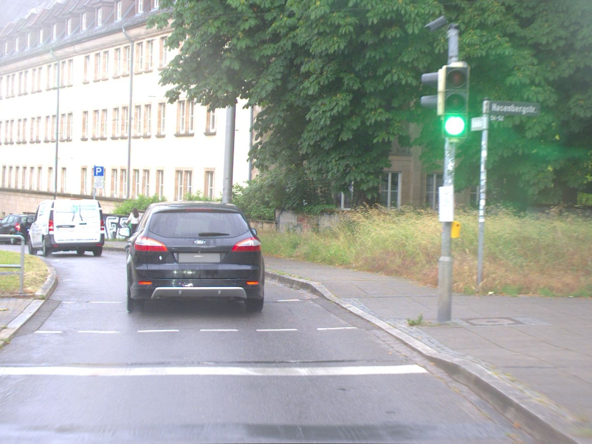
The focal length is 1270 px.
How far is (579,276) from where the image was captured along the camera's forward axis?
64.8 feet

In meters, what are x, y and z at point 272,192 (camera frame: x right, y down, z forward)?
(-0.97, -1.24, 53.16)

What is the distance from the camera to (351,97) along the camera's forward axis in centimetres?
3106

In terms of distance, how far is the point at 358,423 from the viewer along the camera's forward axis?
8810 mm

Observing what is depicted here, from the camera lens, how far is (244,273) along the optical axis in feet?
51.5

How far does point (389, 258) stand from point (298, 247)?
32.6ft

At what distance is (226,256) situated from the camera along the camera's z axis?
15.6 m

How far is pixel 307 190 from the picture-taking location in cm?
5284

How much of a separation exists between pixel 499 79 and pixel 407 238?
25.6ft

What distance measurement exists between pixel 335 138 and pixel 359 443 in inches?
1018

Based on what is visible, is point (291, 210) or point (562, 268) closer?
point (562, 268)

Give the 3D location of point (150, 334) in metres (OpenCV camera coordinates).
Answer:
(-1.65, 1.27, 14.42)

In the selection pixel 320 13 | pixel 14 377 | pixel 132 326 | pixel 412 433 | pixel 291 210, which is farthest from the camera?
pixel 291 210

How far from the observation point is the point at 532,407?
852 cm

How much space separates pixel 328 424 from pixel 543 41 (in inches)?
903

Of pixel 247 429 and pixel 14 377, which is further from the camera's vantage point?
pixel 14 377

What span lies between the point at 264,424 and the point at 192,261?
6895 millimetres

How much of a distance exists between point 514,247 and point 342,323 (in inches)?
250

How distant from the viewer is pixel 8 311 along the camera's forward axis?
16159 millimetres

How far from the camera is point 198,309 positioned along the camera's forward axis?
15805 mm

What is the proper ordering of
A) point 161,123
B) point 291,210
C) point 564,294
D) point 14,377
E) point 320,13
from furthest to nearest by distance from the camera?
point 161,123 → point 291,210 → point 320,13 → point 564,294 → point 14,377

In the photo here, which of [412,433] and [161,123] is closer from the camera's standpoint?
[412,433]

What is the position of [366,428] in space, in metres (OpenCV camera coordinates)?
(0.48, 1.40, 8.63)
